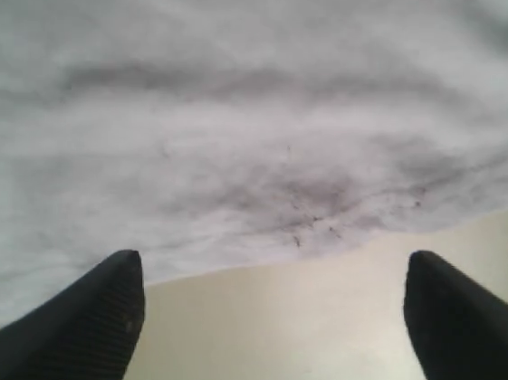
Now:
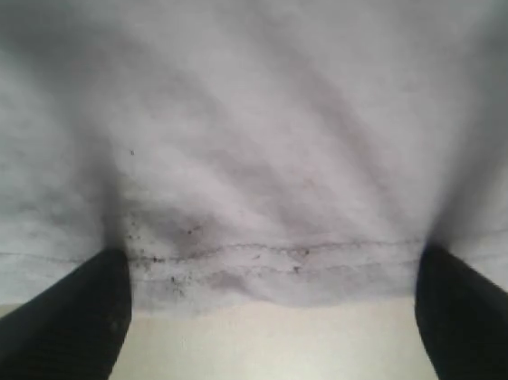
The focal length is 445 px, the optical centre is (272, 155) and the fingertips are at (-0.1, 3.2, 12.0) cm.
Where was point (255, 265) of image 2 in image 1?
[387, 206]
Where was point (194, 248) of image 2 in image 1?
[341, 204]
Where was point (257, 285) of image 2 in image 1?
[391, 220]
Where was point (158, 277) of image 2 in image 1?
[320, 230]
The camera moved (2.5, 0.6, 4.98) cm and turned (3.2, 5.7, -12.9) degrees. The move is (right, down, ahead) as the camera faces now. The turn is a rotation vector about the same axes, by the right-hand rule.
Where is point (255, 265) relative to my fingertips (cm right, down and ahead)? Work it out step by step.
In image 1: (387, 206)
Lens distortion: small
Corrected for the turn = (387, 206) rotated by (-3.2, -5.7, 12.9) degrees = (325, 249)
Parallax in x = 325 − 255 = 70 px
Pixels from centre = 325 − 272 = 53 px
Depth = (focal length × move right − pixels from centre × move ahead) ÷ parallax = (445 × 2.5 − 53 × 4.98) ÷ 70 = (1112.5 − 263.94) ÷ 70 = 848.56 ÷ 70 = 12.1 cm
Right of the camera = (x − centre x) × depth ÷ focal length = (255 − 272) × 12.1 ÷ 445 = -0.5 cm
Down from the camera = (y − centre y) × depth ÷ focal length = (265 − 155) × 12.1 ÷ 445 = 3.0 cm
From the fingertips = (right, down, depth) − fingertips = (-0.5, 3.0, 12.1) − (-0.1, 3.2, 12.0) = (-0.4, -0.2, 0.1) cm
Would the fingertips close on that exact spot? yes
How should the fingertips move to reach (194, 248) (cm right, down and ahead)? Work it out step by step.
In image 1: (341, 204)
Lens distortion: small
Corrected for the turn = (341, 204) rotated by (-3.2, -5.7, 12.9) degrees = (282, 238)
Parallax in x = 282 − 194 = 88 px
Pixels from centre = 282 − 272 = 10 px
Depth = (focal length × move right − pixels from centre × move ahead) ÷ parallax = (445 × 2.5 − 10 × 4.98) ÷ 88 = (1112.5 − 49.8) ÷ 88 = 1062.7 ÷ 88 = 12.1 cm
Right of the camera = (x − centre x) × depth ÷ focal length = (194 − 272) × 12.1 ÷ 445 = -2.1 cm
Down from the camera = (y − centre y) × depth ÷ focal length = (248 − 155) × 12.1 ÷ 445 = 2.5 cm
From the fingertips = (right, down, depth) − fingertips = (-2.1, 2.5, 12.1) − (-0.1, 3.2, 12.0) = (-2.0, -0.7, 0.1) cm
Would the fingertips close on that exact spot? maybe
